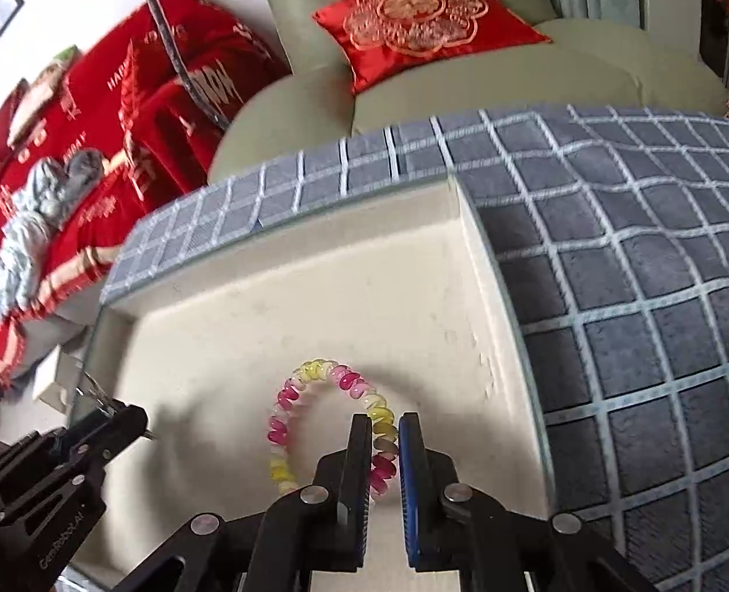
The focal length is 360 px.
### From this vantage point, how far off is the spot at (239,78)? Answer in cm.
~90.6 centimeters.

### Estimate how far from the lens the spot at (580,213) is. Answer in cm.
~17.5 centimeters.

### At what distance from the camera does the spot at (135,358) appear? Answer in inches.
~9.3 inches.

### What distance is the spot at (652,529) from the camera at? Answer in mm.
~82 millimeters.

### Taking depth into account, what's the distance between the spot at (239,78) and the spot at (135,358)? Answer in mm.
~1010 millimeters.

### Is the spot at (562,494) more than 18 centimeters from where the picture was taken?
No.

